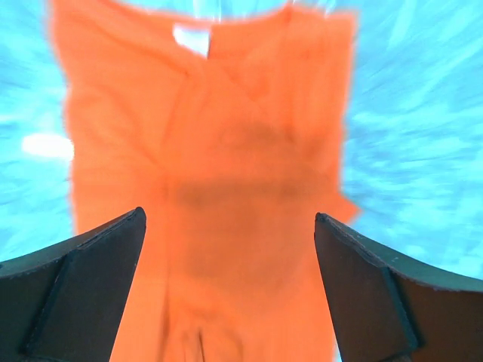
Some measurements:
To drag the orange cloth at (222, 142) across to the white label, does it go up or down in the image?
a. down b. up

b.

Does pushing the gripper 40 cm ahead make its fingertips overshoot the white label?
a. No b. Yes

b.

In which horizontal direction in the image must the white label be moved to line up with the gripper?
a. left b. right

b.

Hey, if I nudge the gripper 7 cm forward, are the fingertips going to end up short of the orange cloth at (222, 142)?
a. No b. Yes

b.

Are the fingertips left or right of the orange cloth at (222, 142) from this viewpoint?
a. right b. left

a.

